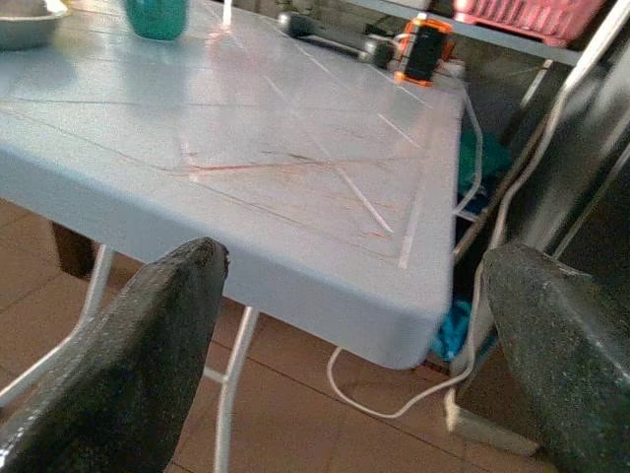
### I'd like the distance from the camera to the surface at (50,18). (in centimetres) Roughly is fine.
Roughly 35 cm.

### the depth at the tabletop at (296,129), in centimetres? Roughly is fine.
Roughly 34 cm.

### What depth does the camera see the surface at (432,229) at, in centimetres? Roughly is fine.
Roughly 25 cm.

